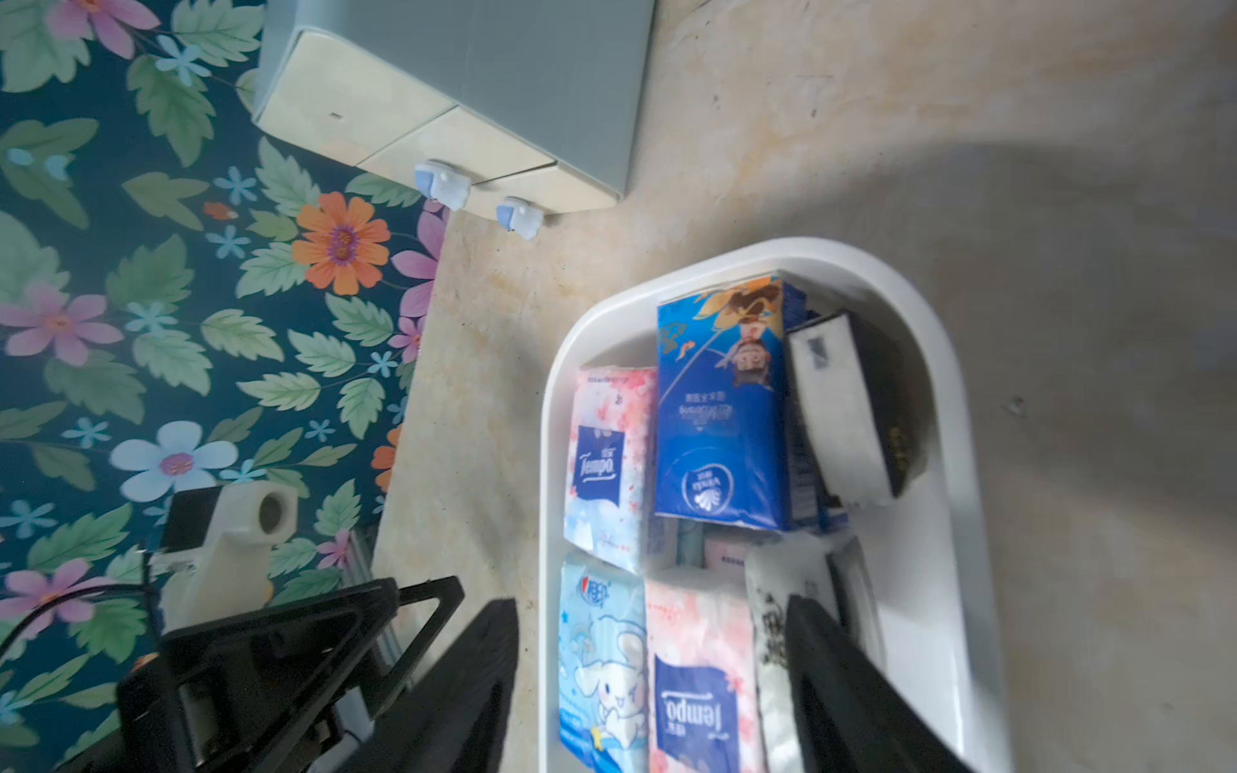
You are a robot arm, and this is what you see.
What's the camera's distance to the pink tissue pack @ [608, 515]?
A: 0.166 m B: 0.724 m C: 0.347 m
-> A
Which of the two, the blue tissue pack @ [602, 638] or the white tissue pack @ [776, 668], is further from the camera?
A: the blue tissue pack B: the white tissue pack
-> A
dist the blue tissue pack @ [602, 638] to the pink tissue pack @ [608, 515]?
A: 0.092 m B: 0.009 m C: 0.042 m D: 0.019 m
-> C
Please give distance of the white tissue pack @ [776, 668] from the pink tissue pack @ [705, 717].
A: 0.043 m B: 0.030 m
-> B
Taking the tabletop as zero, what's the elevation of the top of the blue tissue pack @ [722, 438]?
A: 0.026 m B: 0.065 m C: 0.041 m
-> B
